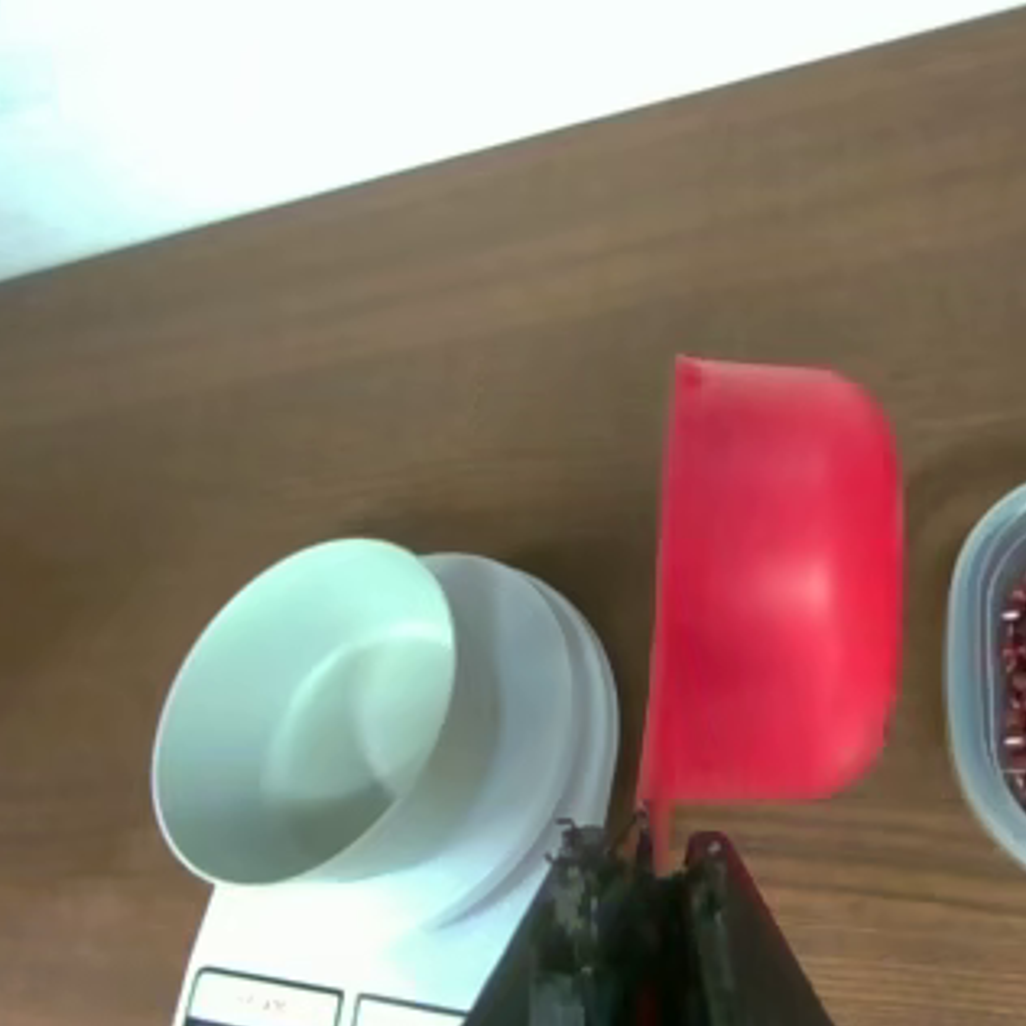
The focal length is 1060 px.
Q1. Check whether the width of the red plastic scoop is under 5 centimeters. Write 1 for yes and 0 for no.
A1. 1

Q2. So how long's the red plastic scoop?
A2. close to 4.3 centimeters

Q3. Out of the scale seen at (x=339, y=969) and the red plastic scoop, which is closer in?
A3. It's the red plastic scoop.

